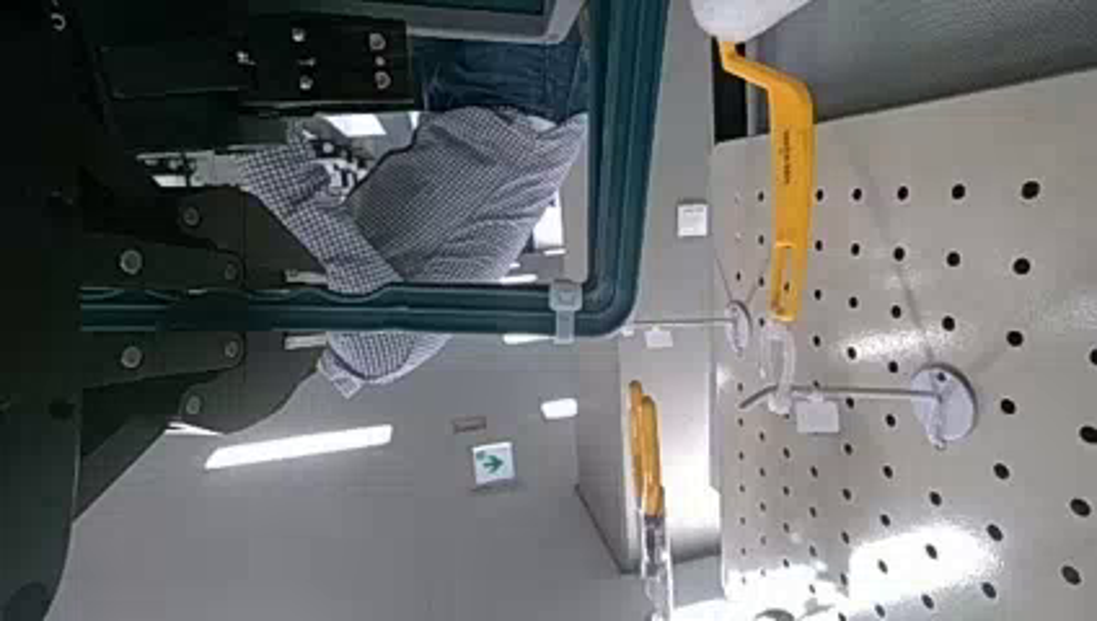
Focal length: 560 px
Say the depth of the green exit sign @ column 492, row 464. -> 3625 mm
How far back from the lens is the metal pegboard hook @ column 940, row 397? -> 254 mm
